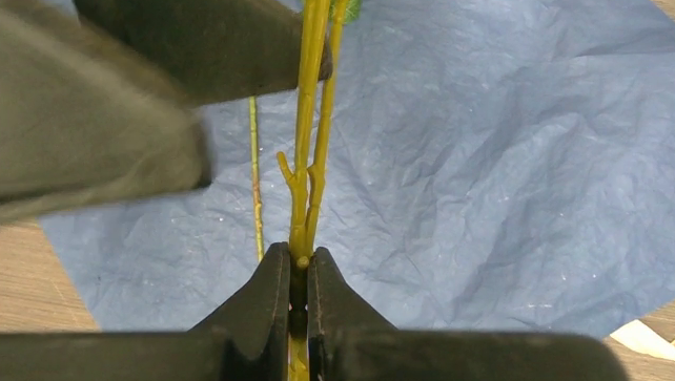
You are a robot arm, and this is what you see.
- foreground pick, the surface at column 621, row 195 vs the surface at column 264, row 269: the surface at column 264, row 269
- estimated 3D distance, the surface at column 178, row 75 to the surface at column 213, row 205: 26.5 cm
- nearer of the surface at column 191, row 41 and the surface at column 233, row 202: the surface at column 191, row 41
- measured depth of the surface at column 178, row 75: 13.1 cm
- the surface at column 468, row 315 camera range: 37.7 cm
